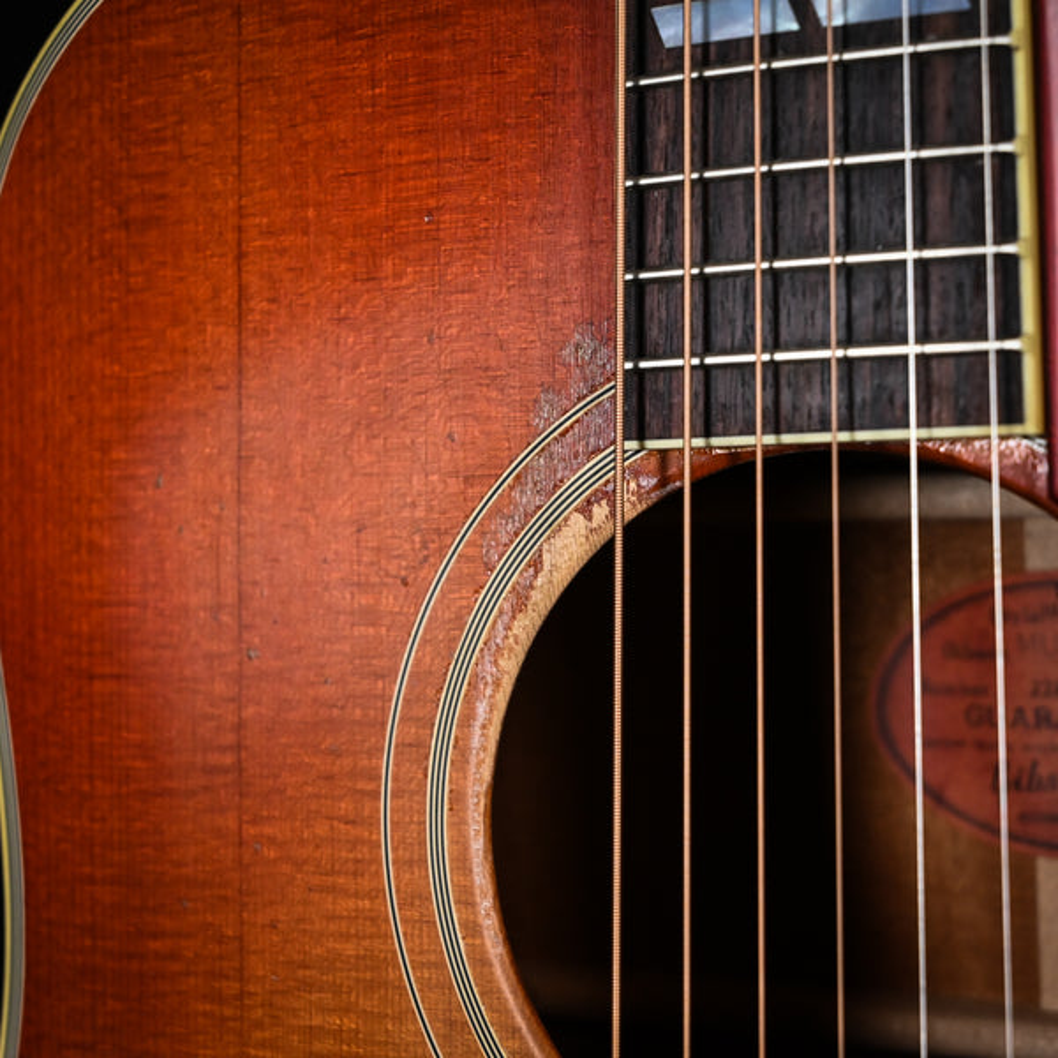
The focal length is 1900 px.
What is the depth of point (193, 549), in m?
0.292
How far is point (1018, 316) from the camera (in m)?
0.251
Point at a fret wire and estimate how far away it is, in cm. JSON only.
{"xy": [840, 161], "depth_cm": 25.9}
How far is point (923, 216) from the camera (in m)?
0.256
